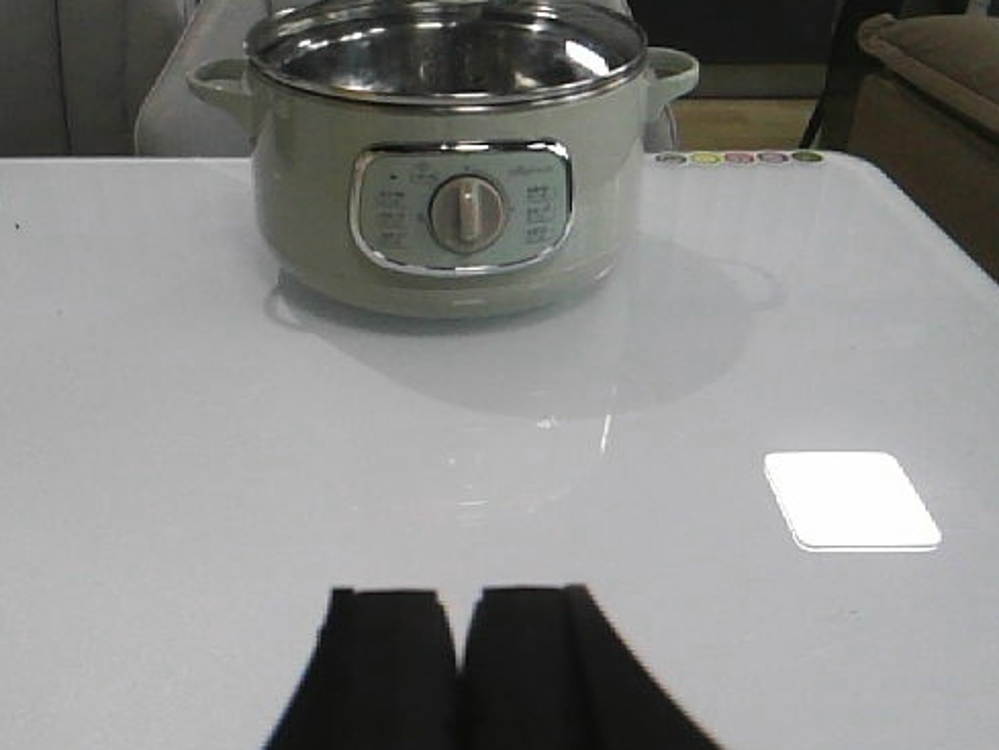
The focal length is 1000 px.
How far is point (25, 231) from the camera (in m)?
0.709
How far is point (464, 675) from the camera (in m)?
0.108
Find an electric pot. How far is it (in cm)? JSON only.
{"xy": [448, 123], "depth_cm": 51.2}
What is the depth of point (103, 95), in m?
1.418
